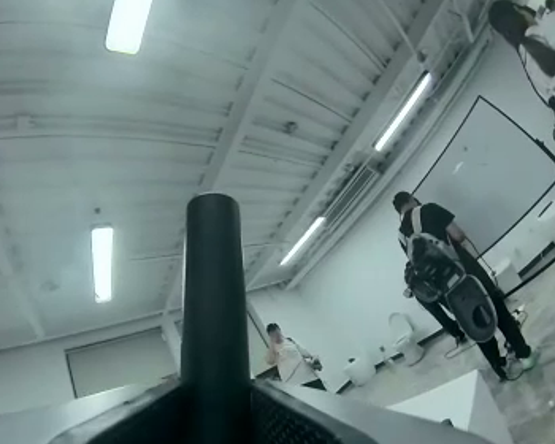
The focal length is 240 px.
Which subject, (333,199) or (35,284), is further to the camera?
(333,199)

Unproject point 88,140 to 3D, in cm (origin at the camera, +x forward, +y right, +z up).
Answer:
(133.0, -126.6, 62.9)

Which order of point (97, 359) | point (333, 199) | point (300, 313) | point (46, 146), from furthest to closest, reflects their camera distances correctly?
point (300, 313) → point (333, 199) → point (97, 359) → point (46, 146)

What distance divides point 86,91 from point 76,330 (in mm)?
3128

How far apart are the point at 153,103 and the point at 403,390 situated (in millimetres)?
3973

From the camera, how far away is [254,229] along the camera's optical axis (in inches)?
138.10

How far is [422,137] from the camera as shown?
3540mm

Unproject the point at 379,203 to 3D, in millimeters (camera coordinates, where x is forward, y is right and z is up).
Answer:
(4245, 1789, 343)

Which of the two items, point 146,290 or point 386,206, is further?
point 386,206

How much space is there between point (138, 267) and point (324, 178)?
2.656 m

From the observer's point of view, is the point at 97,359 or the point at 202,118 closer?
the point at 202,118

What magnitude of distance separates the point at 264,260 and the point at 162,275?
178.1cm

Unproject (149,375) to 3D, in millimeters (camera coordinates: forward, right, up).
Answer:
(2652, -1763, -2180)

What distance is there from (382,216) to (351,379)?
294.8cm

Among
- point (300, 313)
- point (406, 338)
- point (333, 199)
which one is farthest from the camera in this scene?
point (300, 313)

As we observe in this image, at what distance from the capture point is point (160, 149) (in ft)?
5.843

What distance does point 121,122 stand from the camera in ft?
4.697

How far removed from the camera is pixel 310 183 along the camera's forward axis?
348.1cm

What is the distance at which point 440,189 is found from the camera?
2.358 meters

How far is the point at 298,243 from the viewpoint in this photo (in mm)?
3938

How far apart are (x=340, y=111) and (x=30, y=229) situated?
333.4 centimetres

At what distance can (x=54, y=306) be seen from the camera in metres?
1.942

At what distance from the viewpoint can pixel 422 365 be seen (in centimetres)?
286.7
